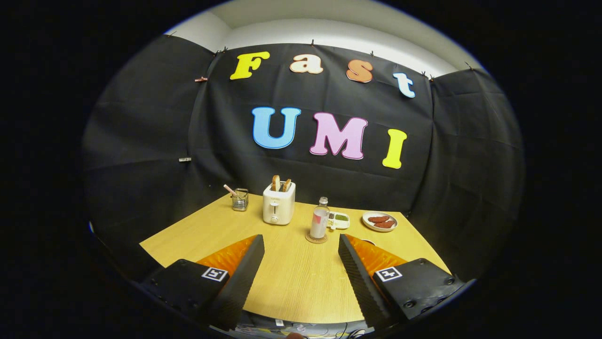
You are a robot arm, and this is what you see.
Measured from the camera, the coaster at 316,240 is 0.541 metres away.
Comparing how far the bottle at 319,220 and the spot at pixel 285,189 are from the camera, the nearer is the bottle at 319,220.
The depth at the small tray at 339,220 is 0.710 metres.
